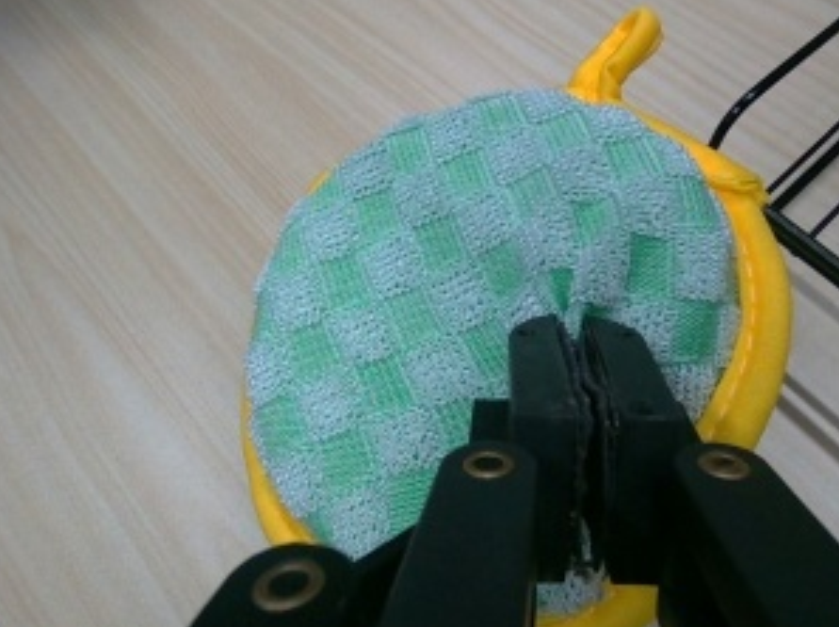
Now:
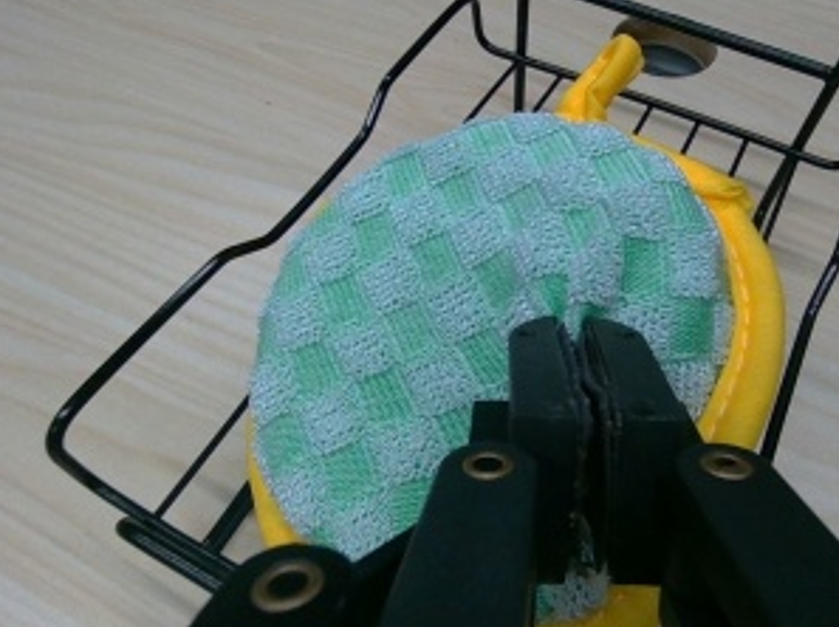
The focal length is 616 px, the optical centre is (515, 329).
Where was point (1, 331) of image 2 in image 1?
[539, 52]
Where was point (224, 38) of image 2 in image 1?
out of view
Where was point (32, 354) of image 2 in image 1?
[564, 76]
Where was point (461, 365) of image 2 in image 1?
moved
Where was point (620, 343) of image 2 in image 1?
on the gripper
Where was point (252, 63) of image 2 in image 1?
out of view
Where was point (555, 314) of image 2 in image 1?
moved
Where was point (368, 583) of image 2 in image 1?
on the gripper
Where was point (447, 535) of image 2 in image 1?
on the gripper
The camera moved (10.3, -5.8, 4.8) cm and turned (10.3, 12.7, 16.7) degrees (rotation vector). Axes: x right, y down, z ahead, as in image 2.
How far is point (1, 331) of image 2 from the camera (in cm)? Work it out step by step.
Same point in image 1: (539, 52)
Lens distortion: small
With the camera's turn undone = (539, 52) rotated by (-10.3, -12.7, -16.7) degrees = (342, 194)
Shift in x = 342 - 1 = 341 px
Pixels from centre = 342 - 515 = -173 px
Depth = (focal length · move right - pixels from centre · move ahead) / shift = (616 · 10.3 - (-173) · 4.8) / 341 = (6344.8 - (-830.4)) / 341 = 7175.2 / 341 = 21.0 cm
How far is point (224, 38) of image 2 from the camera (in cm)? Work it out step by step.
Same point in image 1: out of view, so can't triangulate
Depth by eye ≈ 28.9 cm
